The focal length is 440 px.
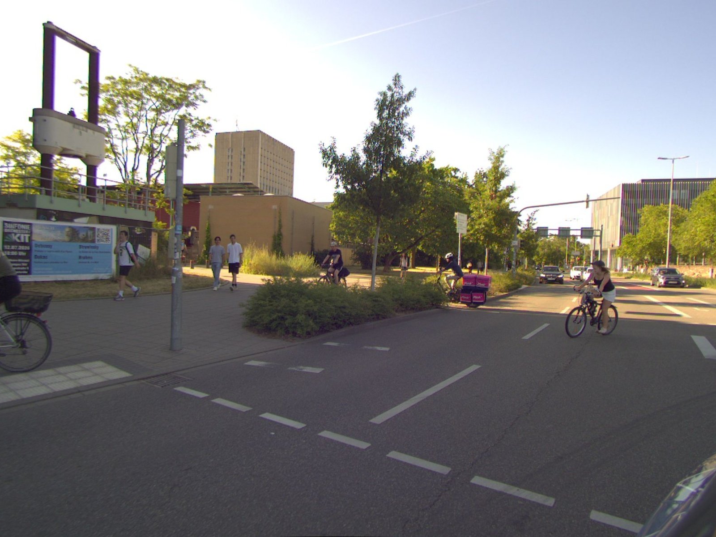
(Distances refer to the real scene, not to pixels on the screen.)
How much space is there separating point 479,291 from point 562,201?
17.6 metres

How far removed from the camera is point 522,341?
8.65 m

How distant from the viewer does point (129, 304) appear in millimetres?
10526

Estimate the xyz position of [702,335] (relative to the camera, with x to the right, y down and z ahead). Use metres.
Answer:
(7.33, 1.36, 9.89)

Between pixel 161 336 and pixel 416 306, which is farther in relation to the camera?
pixel 416 306

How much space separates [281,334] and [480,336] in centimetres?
399

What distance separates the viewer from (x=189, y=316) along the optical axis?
9.54 m

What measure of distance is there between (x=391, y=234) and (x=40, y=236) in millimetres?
20873

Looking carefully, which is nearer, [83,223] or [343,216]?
[83,223]

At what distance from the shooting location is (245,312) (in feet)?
30.5

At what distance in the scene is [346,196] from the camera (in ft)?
39.7

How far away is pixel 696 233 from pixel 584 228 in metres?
20.1

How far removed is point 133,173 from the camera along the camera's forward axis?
1544 inches

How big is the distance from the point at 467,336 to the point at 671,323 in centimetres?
654

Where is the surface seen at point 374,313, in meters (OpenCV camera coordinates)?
(0.40, 1.06, 11.05)

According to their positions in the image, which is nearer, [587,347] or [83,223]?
[587,347]

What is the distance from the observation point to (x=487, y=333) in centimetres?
953

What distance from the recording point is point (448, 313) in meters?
13.1

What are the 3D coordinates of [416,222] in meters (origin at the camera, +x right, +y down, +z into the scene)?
(3.87, -2.98, 29.87)

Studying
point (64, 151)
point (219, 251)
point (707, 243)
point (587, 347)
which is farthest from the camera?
point (707, 243)

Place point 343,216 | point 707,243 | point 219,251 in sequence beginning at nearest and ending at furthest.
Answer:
point 219,251, point 343,216, point 707,243

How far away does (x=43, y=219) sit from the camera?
496 inches

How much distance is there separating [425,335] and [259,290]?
3.59m
